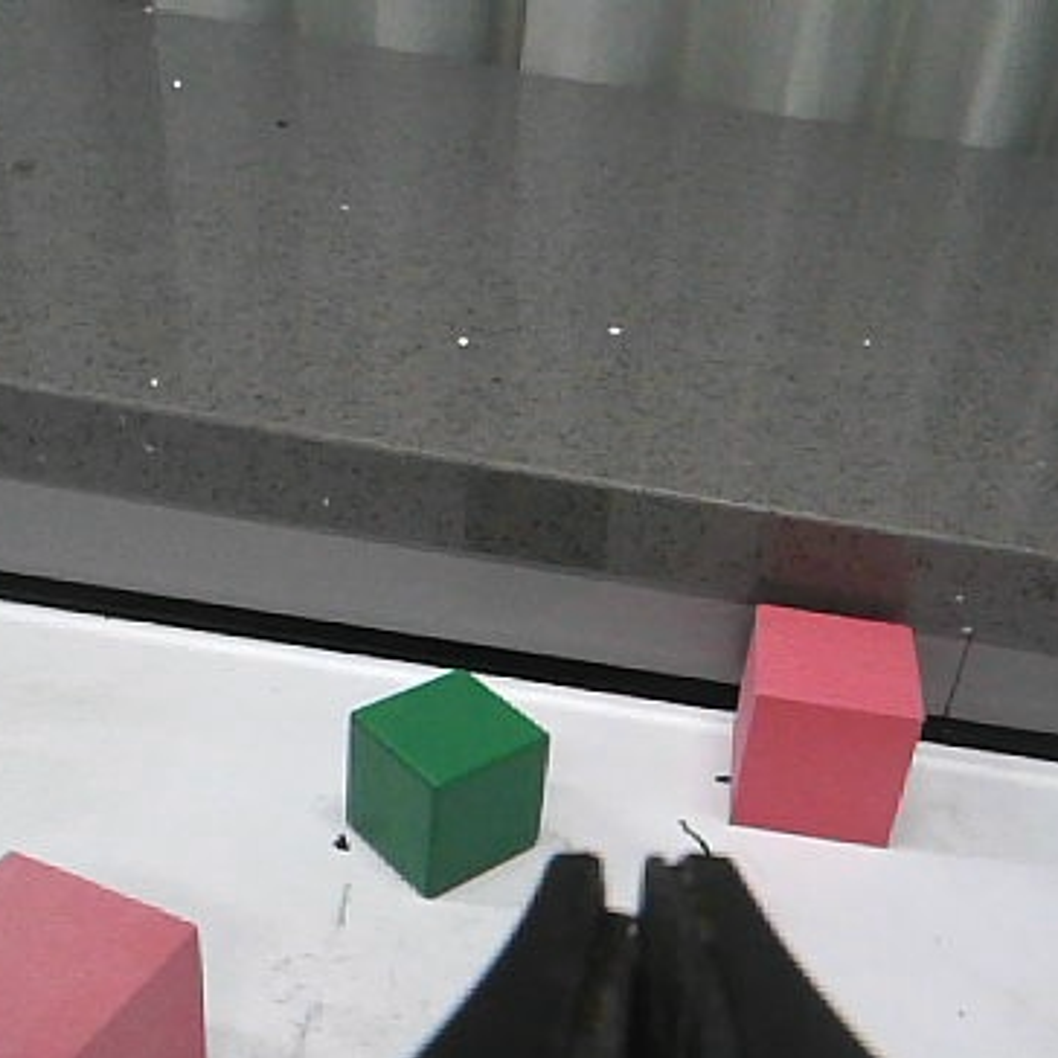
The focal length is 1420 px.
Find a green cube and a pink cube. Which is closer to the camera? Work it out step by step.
Green cube: pixel (443, 783), depth: about 44.3 cm
Pink cube: pixel (24, 1047), depth: about 33.0 cm
Compare the depths: 33.0 < 44.3
Answer: pink cube
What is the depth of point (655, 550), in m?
0.541
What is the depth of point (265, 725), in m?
0.530
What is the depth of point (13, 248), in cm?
63.0
